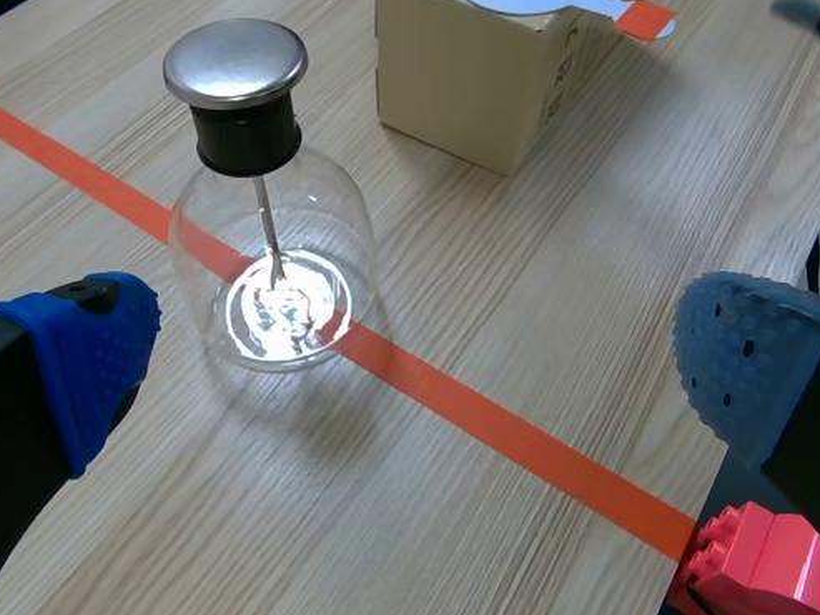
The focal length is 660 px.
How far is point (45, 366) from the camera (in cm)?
8.6
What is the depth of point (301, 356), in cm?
30.8
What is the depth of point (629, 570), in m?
0.263
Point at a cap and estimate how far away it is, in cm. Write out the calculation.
Position in the image: (233, 70)
Opposite edges: (235, 20), (235, 175)
Span in pixels = 175 - 20 = 155 px
Physical span ≈ 5.5 cm
Distance = focal length * physical span / span in pixels = 660 * 5.5 / 155 = 23.4 cm
